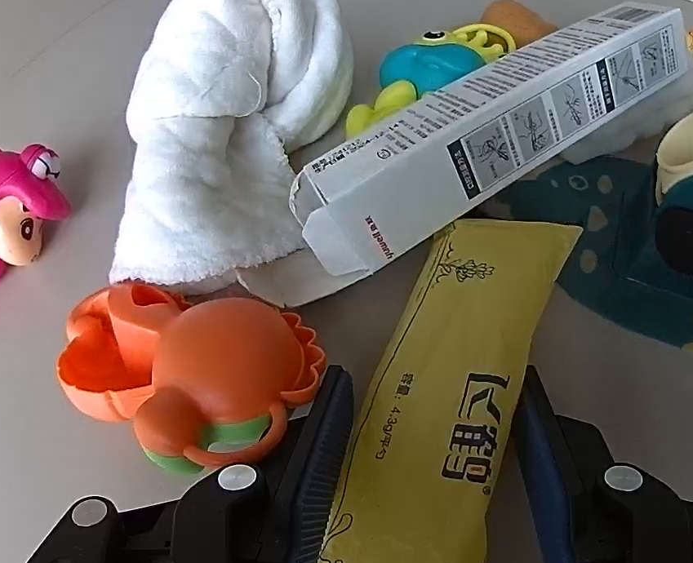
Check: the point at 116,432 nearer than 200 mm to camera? Yes.
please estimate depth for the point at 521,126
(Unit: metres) 0.134 m.
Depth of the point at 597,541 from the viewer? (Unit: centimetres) 5.8 cm.
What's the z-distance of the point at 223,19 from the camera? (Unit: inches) 5.0 in.
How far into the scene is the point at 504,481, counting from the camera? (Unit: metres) 0.112 m.
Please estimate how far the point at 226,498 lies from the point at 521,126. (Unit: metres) 0.121 m.
